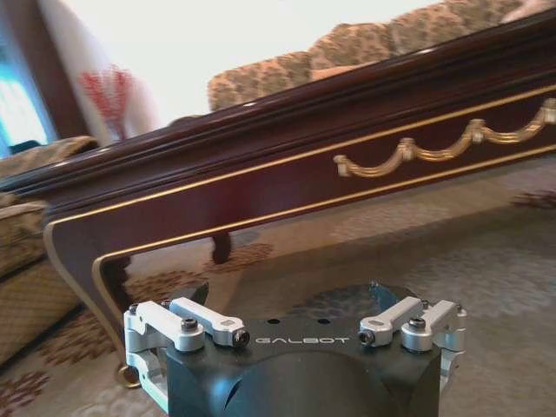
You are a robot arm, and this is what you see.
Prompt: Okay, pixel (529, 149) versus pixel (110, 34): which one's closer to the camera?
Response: pixel (529, 149)

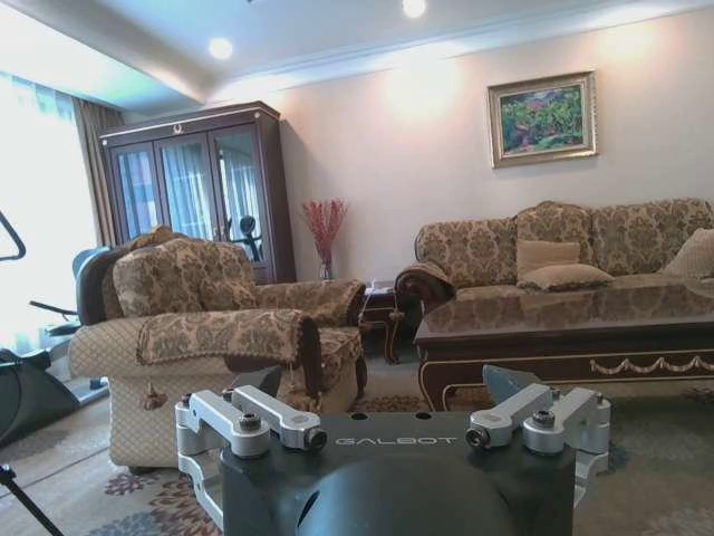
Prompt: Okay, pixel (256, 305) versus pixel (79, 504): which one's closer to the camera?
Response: pixel (79, 504)

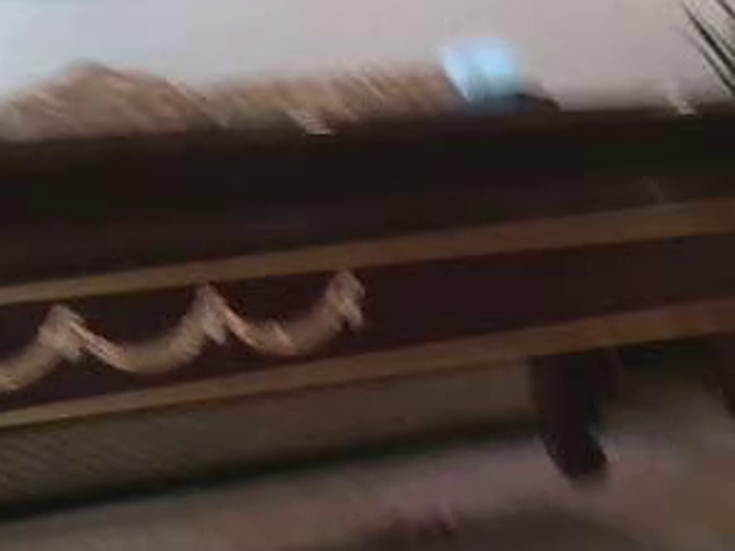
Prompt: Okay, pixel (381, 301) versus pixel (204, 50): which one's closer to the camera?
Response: pixel (381, 301)

